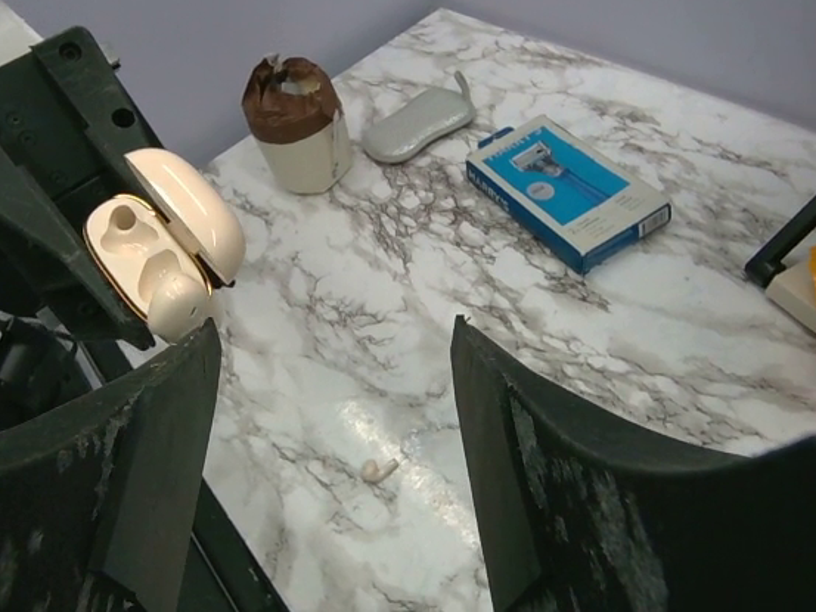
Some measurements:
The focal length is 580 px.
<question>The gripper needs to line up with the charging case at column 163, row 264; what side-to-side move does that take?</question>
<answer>Left by 5.0 cm</answer>
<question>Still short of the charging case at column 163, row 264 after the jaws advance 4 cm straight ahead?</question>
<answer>No</answer>
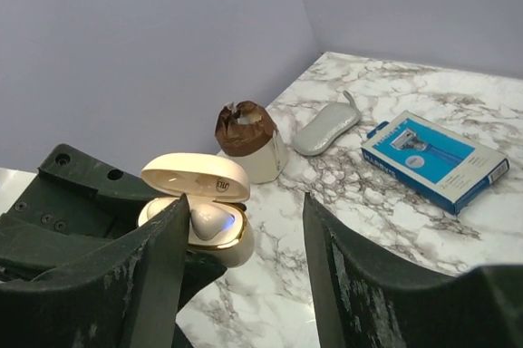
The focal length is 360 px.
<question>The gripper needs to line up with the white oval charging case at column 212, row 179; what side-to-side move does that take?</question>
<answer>Left by 1.4 cm</answer>
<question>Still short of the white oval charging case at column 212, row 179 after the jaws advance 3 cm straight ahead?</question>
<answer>No</answer>
